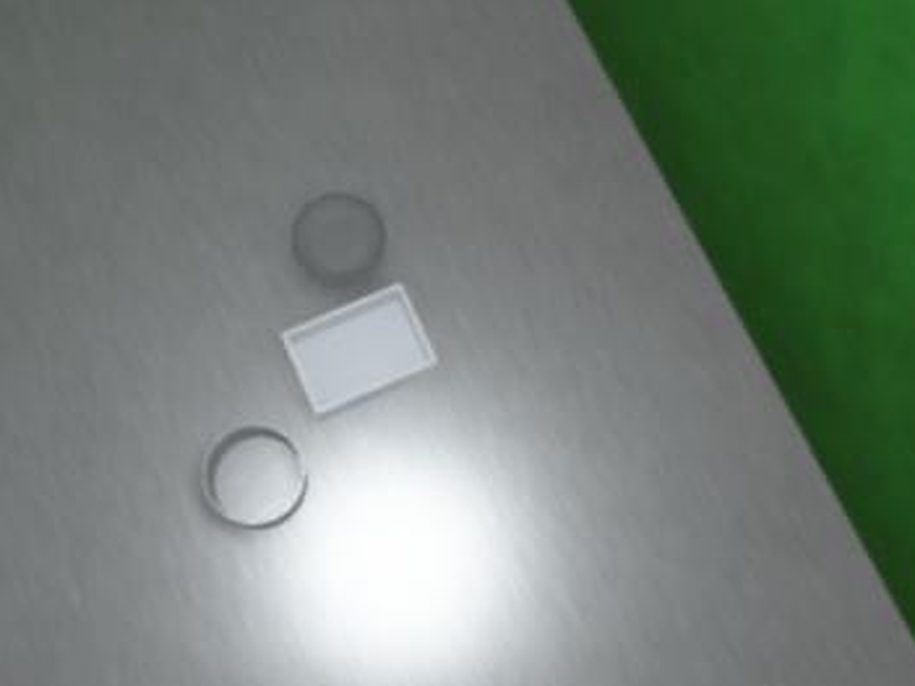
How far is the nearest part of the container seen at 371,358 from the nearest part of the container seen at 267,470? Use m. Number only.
0.032

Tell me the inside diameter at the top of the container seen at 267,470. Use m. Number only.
0.082

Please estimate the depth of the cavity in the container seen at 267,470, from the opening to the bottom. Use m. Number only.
0.048

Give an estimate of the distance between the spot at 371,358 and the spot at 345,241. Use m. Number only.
0.115

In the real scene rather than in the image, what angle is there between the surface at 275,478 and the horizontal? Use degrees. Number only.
0

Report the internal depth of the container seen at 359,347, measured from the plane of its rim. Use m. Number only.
0.034

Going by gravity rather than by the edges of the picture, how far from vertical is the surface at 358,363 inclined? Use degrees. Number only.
90

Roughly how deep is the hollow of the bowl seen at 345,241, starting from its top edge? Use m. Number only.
0.019

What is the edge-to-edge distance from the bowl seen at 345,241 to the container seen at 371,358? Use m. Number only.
0.023

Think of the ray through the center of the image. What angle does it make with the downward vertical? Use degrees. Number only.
16

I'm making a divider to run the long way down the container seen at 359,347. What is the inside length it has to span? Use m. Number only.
0.108

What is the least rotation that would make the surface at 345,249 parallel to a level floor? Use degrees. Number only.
0

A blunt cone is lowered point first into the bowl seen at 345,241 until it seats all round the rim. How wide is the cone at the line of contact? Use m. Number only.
0.086

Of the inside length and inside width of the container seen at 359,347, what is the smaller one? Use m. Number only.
0.072

